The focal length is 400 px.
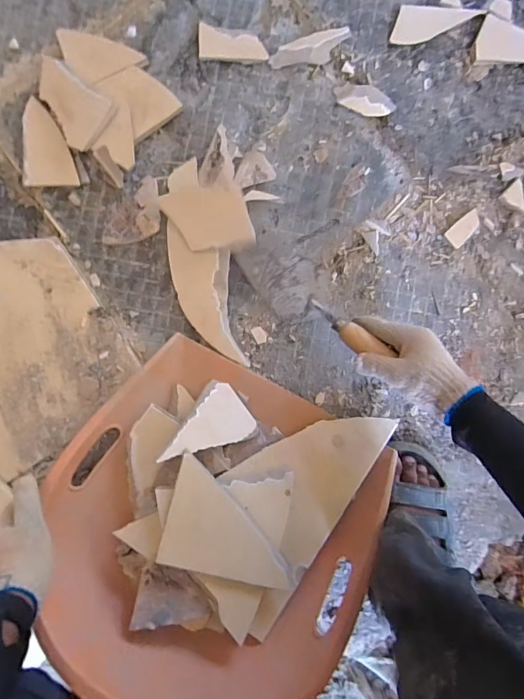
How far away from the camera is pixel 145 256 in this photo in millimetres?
596

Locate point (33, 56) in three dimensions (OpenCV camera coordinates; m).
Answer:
(-0.349, -0.448, 0.595)

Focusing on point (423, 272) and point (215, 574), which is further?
point (423, 272)

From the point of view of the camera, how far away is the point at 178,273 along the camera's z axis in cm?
58.3

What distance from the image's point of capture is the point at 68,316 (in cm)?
58.5

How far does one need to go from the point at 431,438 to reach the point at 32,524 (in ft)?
1.771

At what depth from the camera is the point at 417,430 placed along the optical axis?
23.95 inches

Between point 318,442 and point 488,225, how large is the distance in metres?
0.412

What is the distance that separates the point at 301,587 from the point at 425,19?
83.5 centimetres

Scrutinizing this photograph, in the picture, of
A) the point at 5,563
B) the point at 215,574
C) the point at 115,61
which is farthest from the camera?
the point at 115,61

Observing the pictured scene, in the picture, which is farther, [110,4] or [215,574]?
[110,4]

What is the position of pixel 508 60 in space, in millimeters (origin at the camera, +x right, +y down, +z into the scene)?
(369, -433, 597)

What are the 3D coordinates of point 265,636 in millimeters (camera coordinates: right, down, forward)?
(5, 372, 527)

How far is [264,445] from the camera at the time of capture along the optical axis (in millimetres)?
563

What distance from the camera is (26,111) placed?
57.9cm

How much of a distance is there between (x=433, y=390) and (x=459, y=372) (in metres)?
0.041

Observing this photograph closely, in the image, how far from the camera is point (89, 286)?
0.589m

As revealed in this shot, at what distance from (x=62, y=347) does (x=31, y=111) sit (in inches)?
13.84

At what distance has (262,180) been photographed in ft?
1.938

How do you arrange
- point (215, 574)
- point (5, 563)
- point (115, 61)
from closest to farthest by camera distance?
point (5, 563), point (215, 574), point (115, 61)

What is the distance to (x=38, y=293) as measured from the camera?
58.6cm

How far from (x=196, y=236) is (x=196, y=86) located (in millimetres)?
241

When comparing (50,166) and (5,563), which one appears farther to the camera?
(50,166)
